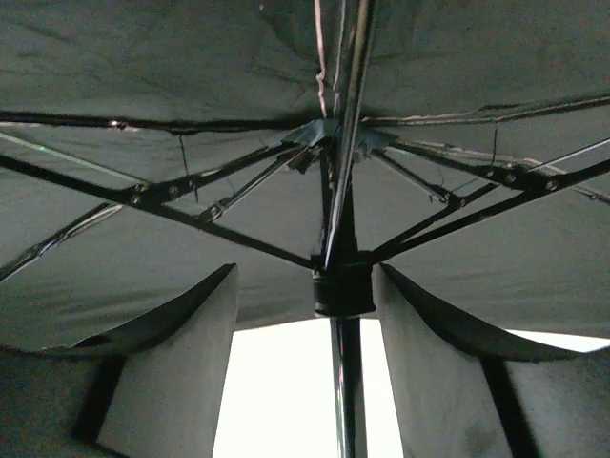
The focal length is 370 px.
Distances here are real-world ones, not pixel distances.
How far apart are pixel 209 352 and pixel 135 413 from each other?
0.142 ft

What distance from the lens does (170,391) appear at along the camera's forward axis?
0.231ft

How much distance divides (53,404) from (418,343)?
0.073 m

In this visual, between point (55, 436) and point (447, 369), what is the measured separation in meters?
0.062

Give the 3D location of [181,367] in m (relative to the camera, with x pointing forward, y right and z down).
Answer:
(0.081, -0.028, 0.030)

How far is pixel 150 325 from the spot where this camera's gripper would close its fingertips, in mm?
72

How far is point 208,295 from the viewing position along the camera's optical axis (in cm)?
11.0

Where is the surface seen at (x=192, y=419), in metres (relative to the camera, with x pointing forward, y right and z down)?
(0.088, -0.028, 0.044)

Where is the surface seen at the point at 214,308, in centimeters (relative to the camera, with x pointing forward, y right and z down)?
(10.3, -2.6, 2.1)

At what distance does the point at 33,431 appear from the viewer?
4.1cm

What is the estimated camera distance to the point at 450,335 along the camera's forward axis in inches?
3.13

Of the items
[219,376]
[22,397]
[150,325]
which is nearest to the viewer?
[22,397]

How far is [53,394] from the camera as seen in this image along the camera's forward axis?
0.143 feet

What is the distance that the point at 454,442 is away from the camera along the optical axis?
0.072 metres

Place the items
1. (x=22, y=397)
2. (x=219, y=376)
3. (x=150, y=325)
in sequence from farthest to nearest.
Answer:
(x=219, y=376), (x=150, y=325), (x=22, y=397)

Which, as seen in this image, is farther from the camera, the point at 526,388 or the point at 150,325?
the point at 150,325

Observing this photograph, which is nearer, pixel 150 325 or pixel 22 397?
pixel 22 397

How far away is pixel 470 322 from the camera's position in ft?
0.292

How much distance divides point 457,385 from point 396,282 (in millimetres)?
56

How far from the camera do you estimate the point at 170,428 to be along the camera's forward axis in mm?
71

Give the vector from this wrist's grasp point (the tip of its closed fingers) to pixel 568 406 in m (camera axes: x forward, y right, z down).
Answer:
(-0.108, 0.031, 0.003)

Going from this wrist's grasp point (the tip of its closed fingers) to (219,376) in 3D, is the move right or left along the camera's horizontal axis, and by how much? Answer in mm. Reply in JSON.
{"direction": "left", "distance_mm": 26}

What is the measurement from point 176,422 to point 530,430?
0.205 ft

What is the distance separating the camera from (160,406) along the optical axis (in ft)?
0.216

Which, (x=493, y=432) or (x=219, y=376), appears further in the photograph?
(x=219, y=376)

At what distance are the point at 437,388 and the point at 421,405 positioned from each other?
0.013 meters
